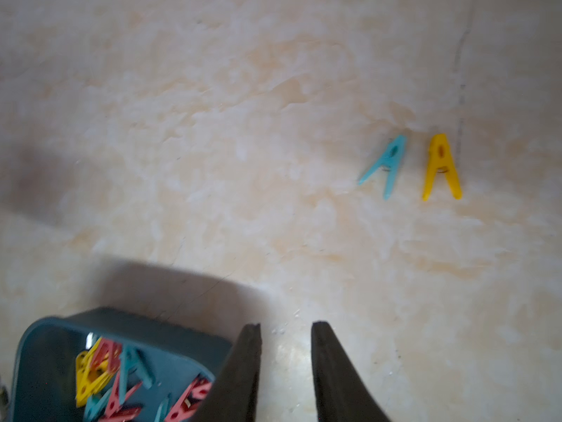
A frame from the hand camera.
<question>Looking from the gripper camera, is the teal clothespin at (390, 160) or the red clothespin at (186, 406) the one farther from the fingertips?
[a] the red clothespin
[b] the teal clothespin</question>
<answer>[a] the red clothespin</answer>
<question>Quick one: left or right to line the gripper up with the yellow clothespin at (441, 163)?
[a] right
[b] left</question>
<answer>[a] right</answer>
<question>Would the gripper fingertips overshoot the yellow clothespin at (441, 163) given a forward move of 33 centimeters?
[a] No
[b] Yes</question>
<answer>[b] Yes</answer>
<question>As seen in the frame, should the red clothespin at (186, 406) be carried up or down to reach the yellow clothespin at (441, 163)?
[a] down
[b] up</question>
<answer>[b] up</answer>
